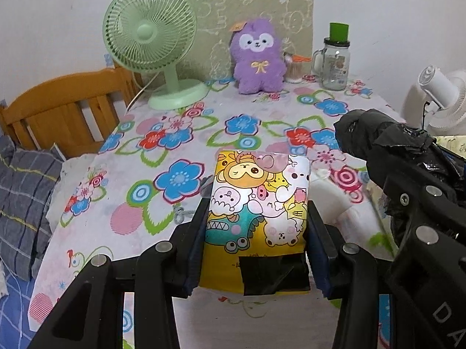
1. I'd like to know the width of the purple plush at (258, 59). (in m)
~0.135 m
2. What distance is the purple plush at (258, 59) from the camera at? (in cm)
~54.8 cm
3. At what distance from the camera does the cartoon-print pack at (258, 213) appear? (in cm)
~10.1 cm
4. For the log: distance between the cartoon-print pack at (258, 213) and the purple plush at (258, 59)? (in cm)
~51.4 cm
